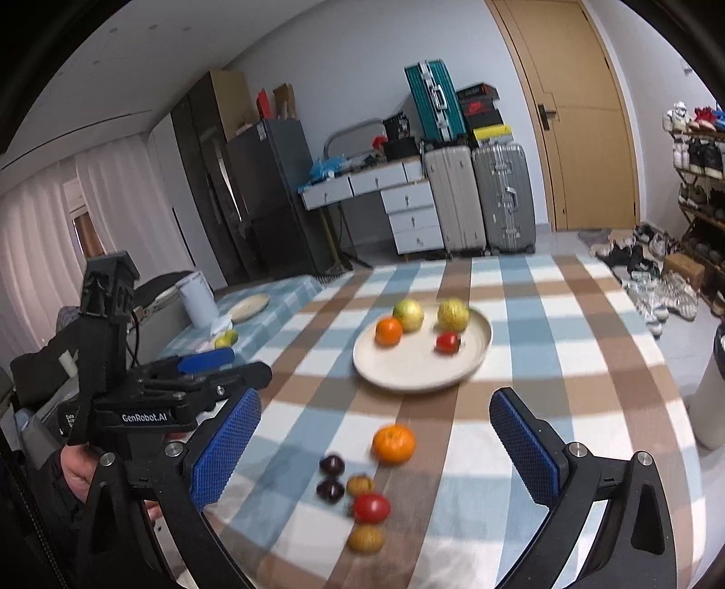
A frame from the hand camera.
A string stretched from pixel x=316, y=244 to pixel x=167, y=197 would measure 7.4 ft.
Between pixel x=169, y=254 and pixel x=153, y=422, the one closer to the camera is pixel x=153, y=422.
distance from pixel x=169, y=254 to pixel x=343, y=251 is roughly 7.3 ft
As far as I can tell, pixel x=373, y=120 is 6.2 ft from the camera.
Pixel x=167, y=197 lies at roughly 8.2 ft from the camera.
